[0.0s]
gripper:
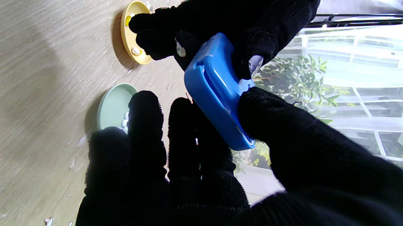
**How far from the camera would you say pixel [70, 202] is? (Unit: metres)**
0.219 m

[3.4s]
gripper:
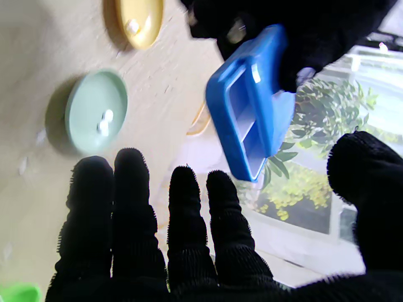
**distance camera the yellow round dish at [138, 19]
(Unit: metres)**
0.287 m

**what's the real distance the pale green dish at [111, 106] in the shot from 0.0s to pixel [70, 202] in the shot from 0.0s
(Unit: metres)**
0.137 m

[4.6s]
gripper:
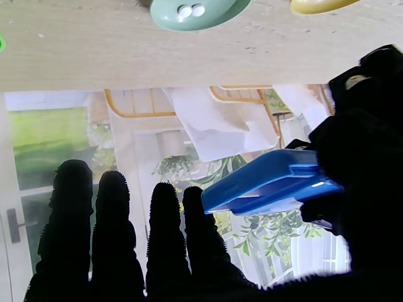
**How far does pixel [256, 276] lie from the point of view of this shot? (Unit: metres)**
0.689 m

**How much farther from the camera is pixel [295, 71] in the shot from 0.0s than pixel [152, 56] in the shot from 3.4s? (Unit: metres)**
0.357 m

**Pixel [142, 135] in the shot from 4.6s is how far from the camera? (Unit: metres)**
0.574 m

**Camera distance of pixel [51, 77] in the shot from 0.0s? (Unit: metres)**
0.179 m

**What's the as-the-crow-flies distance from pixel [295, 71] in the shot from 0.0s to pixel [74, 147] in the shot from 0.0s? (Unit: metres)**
0.790 m

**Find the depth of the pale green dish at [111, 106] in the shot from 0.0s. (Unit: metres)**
0.264 m

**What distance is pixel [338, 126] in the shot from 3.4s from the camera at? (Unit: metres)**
0.671 m

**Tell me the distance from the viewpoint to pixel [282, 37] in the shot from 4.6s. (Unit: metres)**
0.387 m

